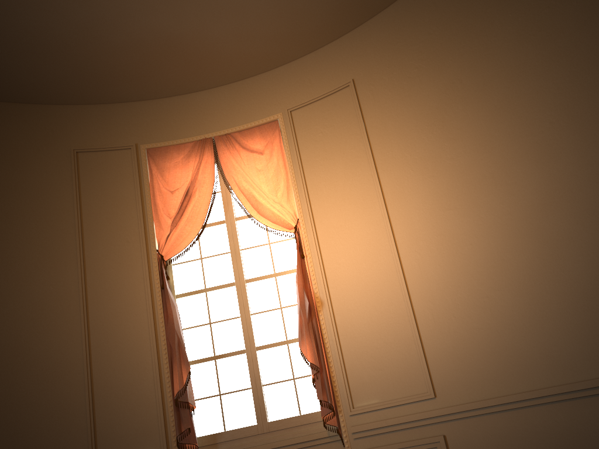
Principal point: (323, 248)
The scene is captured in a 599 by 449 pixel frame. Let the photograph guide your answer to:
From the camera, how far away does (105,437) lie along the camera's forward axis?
406cm

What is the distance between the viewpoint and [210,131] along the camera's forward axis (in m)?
5.01

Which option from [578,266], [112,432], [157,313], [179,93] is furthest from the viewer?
[179,93]

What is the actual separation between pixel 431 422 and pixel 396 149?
2174 millimetres

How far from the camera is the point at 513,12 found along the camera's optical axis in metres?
3.72

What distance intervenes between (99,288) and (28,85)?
1.93 meters

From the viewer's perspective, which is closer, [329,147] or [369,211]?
[369,211]

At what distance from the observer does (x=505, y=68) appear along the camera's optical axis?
3757mm

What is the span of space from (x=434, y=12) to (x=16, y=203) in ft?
12.7

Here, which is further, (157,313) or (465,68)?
(157,313)

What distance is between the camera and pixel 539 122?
11.6 feet

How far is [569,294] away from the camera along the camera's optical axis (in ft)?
10.9

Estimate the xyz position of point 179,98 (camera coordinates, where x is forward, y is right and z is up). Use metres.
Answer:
(5.14, -1.43, 1.49)

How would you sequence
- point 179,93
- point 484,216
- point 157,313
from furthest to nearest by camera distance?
point 179,93, point 157,313, point 484,216

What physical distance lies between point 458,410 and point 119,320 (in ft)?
9.27

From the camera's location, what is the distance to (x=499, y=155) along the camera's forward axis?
375 cm

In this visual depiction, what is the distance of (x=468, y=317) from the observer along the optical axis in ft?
12.4

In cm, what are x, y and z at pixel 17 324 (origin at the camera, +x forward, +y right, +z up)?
(413, -244, -61)

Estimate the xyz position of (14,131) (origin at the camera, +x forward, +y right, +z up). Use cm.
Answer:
(468, -279, 105)

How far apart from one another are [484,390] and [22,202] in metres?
4.07

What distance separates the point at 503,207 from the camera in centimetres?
370

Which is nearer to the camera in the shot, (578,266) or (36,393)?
(578,266)

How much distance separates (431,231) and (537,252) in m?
0.82
